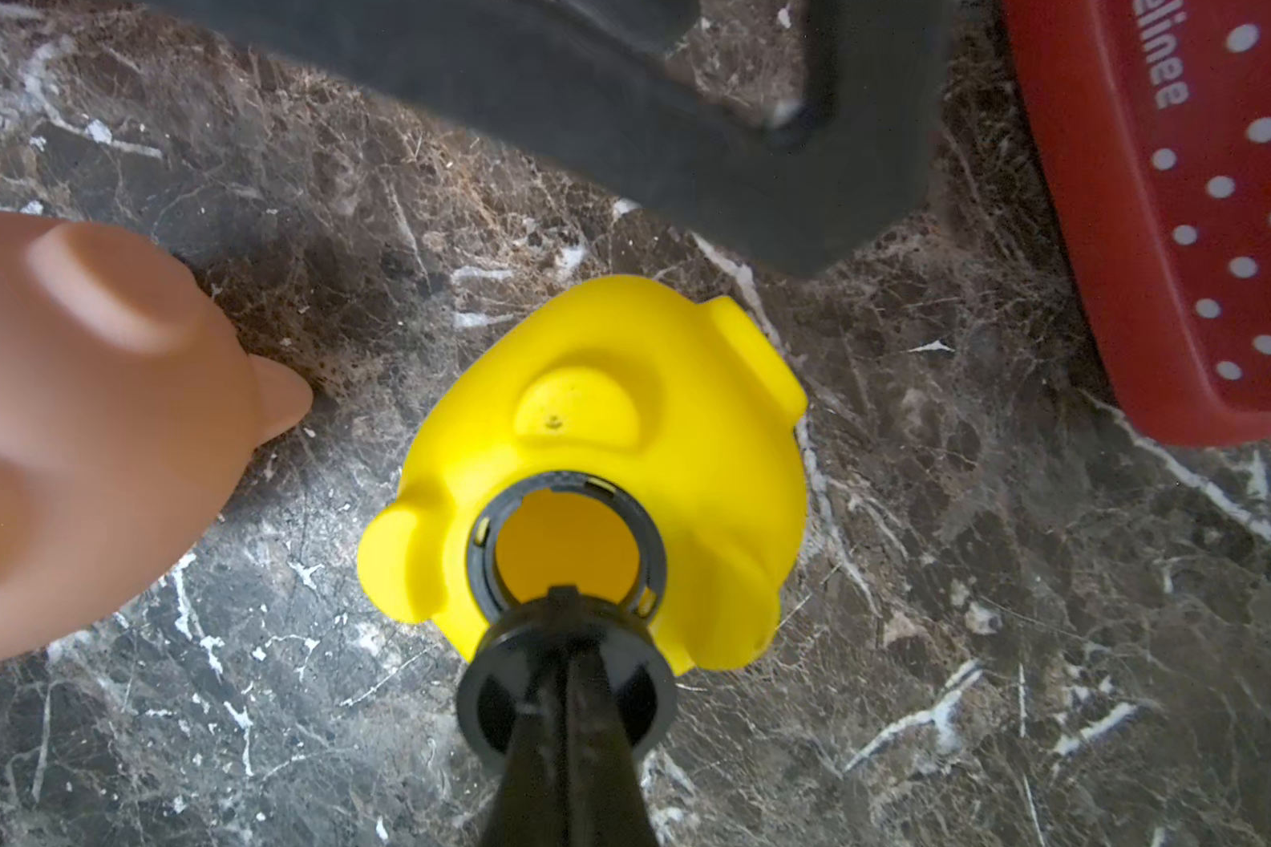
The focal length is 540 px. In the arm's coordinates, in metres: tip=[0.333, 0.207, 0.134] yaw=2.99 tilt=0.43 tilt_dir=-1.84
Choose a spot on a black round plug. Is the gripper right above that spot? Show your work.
Black round plug: pixel (491, 699)
Where the gripper would land: (561, 597)
Gap right in the image ≈ -0.013 m
Gap up in the image ≈ 0.000 m
Image right, in the arm's axes = (cos(yaw), sin(yaw)) = (cos(2.99), sin(2.99)) = (-0.989, 0.151)
Image up, in the arm's axes = (-sin(yaw), cos(yaw)) = (-0.151, -0.989)
Move = gap right × image right + gap up × image up = -0.013 × (-0.989, 0.151) + 0.000 × (-0.151, -0.989) = (0.013, -0.002) m
New position = tip + move = (0.333, 0.207) + (0.013, -0.002) = (0.346, 0.205) m
Distance to move = √(0.013² + (-0.002)²) = 0.013 m
Lined up (within 0.02 m)? 0.013 < 0.02, so yes
